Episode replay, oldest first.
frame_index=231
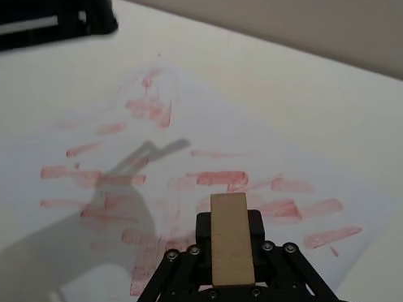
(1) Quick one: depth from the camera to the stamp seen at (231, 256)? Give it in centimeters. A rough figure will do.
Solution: 14 cm, roughly.
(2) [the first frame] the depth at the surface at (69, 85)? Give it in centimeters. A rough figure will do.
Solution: Its depth is about 37 cm.
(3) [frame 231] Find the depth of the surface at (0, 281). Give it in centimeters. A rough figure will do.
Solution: Estimated at 24 cm.
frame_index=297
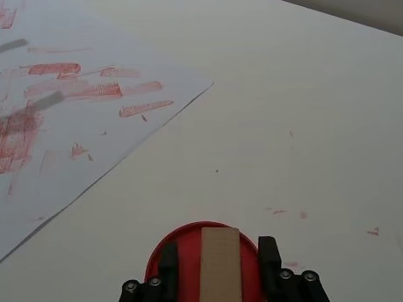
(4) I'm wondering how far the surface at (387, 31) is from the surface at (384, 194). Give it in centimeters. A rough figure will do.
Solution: approx 21 cm
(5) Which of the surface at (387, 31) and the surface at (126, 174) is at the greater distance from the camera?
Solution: That's the surface at (387, 31).
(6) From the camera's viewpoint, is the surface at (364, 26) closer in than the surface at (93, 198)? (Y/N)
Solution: N
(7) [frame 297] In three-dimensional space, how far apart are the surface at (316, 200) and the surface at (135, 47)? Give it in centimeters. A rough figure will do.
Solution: roughly 21 cm
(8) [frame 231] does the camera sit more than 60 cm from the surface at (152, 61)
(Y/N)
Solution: N
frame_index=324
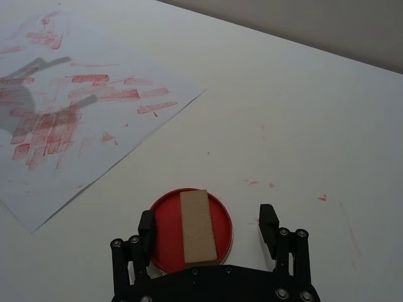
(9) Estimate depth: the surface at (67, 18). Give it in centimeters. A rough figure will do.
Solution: The camera is 36 cm from the surface at (67, 18).
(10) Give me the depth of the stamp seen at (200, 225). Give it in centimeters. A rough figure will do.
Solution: Around 16 cm.
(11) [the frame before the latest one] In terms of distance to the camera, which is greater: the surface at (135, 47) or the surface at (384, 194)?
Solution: That would be the surface at (135, 47).
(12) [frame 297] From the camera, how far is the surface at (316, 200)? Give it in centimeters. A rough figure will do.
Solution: That's 22 cm.
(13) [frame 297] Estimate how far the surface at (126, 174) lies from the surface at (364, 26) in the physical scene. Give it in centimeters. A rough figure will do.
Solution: My estimate is 27 cm.
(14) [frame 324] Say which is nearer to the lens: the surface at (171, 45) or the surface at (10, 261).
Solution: The surface at (10, 261) is closer.
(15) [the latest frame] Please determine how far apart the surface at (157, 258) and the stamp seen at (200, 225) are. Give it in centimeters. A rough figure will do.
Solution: Around 4 cm.
